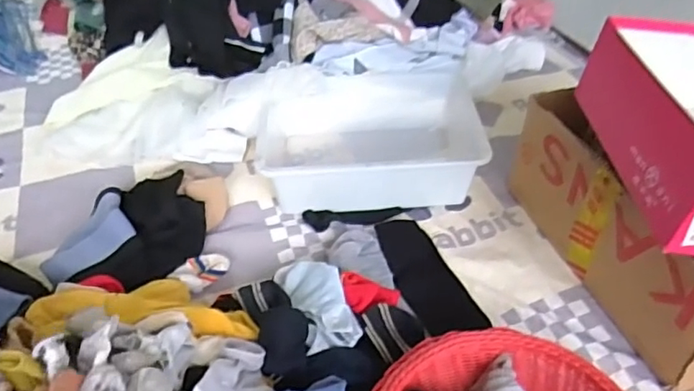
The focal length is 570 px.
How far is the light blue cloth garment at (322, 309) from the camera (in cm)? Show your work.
Opposite edges: (301, 261), (336, 347)
Real size ≈ 11.8 cm
Size in pixels = √((336 - 301)² + (347 - 261)²) = 93 px
Depth = focal length × real size / size in pixels = 570 × 11.8 / 93 = 72.3 cm
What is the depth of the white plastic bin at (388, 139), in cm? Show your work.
Opposite edges: (254, 156), (487, 138)
Real size ≈ 41.2 cm
Size in pixels = √((487 - 254)² + (156 - 138)²) = 234 px
Depth = focal length × real size / size in pixels = 570 × 41.2 / 234 = 100.4 cm
